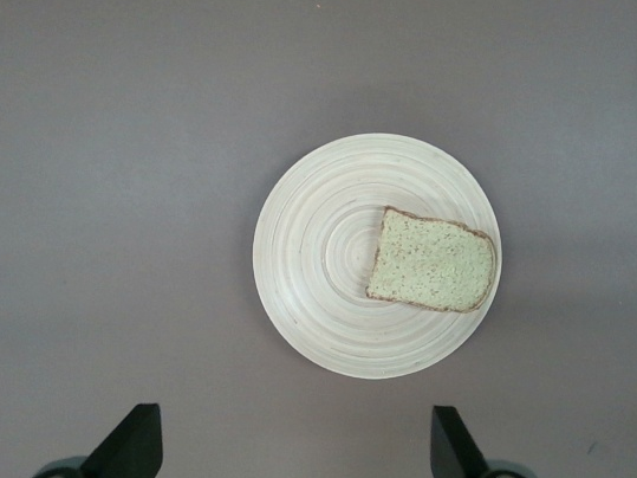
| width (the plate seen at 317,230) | 0.300 meters |
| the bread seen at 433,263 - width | 0.140 meters |
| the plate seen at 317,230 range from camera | 0.579 meters |
